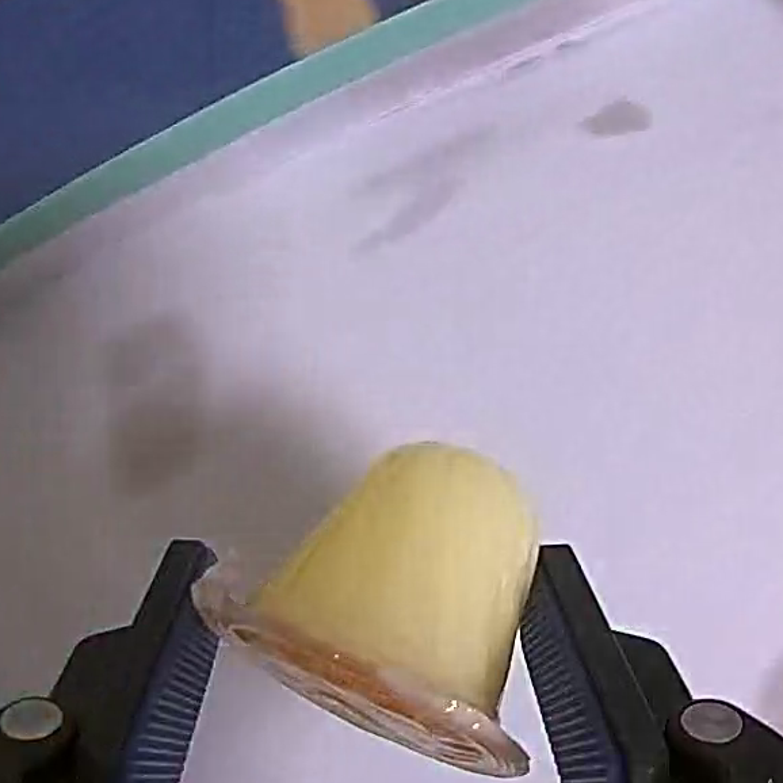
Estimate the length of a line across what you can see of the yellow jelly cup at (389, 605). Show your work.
Real size ≈ 4.1 cm
Endpoints: (196, 595), (522, 613)
Size in the image = √((522 − 196)² + (613 − 595)²) = 326 px
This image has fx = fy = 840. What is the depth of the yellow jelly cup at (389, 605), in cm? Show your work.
Depth = focal length × real size / size in the image = 840 × 4.1 / 326 = 10.6 cm
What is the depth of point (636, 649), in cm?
8.6
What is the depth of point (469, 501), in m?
0.11
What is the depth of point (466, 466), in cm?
11.4
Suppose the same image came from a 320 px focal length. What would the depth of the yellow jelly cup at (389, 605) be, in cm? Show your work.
Depth = focal length × real size / size in the image = 320 × 4.1 / 326 = 4.0 cm
